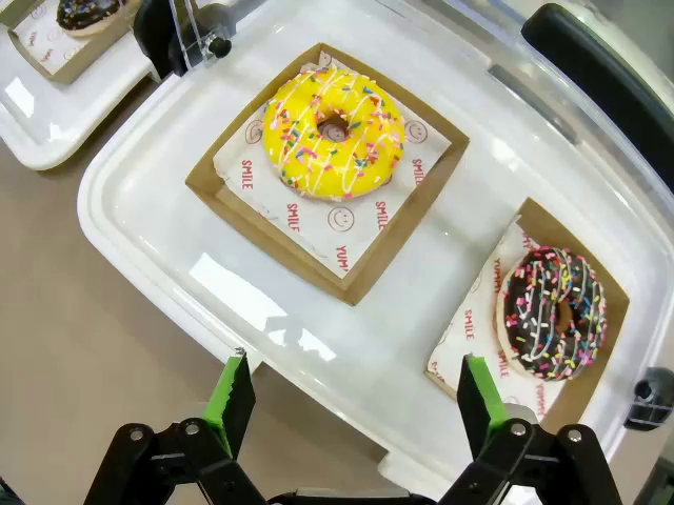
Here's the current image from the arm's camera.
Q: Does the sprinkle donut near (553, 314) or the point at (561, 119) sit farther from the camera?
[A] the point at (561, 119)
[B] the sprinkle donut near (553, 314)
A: A
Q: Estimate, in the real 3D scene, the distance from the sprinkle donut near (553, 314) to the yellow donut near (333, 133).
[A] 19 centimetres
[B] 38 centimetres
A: A
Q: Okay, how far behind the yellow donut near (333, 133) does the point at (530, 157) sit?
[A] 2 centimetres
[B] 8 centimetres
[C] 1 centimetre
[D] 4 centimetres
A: D
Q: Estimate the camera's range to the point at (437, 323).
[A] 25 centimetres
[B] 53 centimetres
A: A
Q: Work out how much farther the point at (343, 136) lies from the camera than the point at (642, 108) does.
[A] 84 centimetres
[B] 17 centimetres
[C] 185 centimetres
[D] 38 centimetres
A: B
